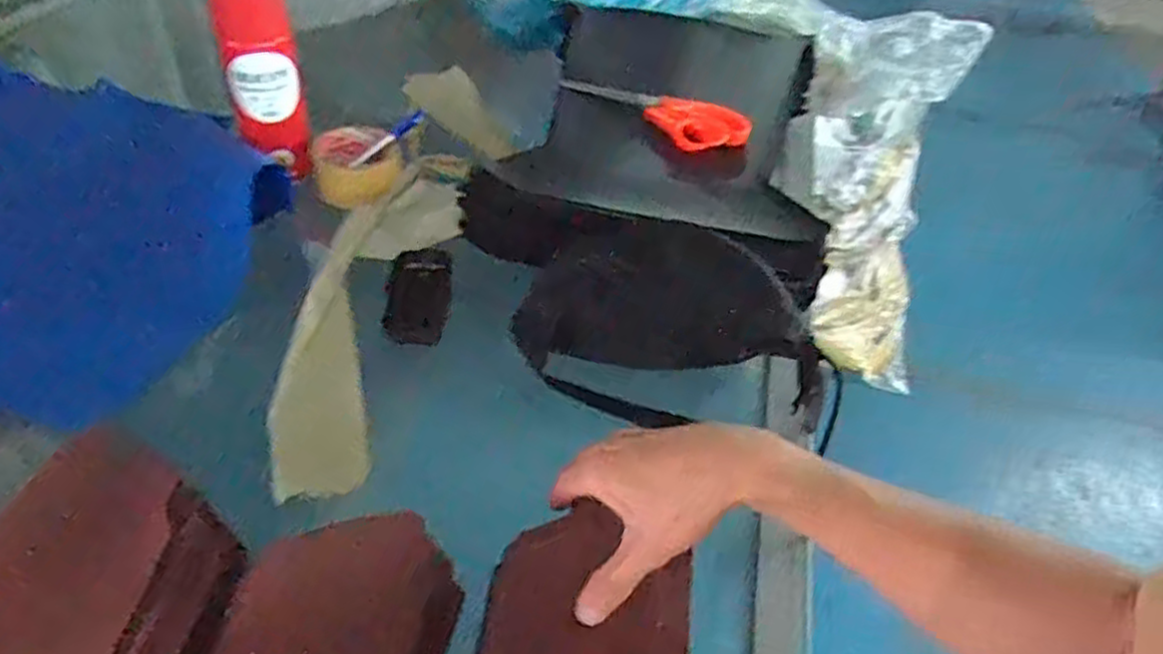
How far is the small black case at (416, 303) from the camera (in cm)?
66.4
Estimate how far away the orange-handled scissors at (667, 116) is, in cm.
77.9
